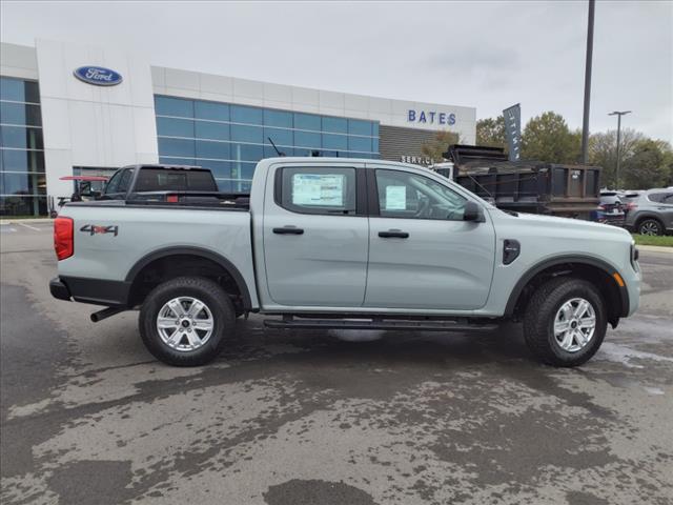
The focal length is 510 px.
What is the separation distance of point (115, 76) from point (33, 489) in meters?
35.0

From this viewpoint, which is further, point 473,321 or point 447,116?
point 447,116

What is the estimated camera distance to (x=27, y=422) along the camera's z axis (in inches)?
145

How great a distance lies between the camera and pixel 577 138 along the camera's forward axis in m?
49.5

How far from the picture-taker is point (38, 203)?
3272 centimetres

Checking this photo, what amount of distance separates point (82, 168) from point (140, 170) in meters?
24.9

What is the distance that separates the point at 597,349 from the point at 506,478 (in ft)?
8.34

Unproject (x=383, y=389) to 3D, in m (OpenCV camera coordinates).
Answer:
(0.39, 1.13, 4.22)

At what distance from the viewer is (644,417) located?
3754mm

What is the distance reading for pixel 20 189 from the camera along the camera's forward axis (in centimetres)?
3191

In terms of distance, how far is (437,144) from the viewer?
40.6 meters

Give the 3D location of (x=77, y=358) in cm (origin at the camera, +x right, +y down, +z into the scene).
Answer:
(-261, 106, 514)

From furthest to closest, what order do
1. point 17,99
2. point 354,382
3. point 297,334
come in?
1. point 17,99
2. point 297,334
3. point 354,382

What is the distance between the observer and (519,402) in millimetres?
3980

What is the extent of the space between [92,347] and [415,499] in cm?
412

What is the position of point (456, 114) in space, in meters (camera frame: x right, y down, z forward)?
(11.39, -13.08, 48.31)

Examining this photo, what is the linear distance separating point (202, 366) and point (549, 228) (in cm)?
345

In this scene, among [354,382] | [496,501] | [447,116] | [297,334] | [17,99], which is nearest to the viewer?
[496,501]

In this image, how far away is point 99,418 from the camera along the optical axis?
375 centimetres

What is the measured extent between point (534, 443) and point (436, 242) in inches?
73.6

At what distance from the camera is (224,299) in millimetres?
4688

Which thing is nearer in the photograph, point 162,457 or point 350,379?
point 162,457
